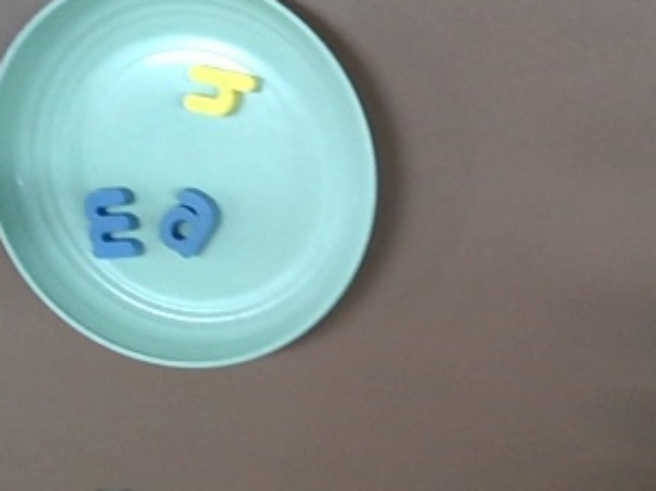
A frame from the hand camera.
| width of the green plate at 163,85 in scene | 7.8 inches |
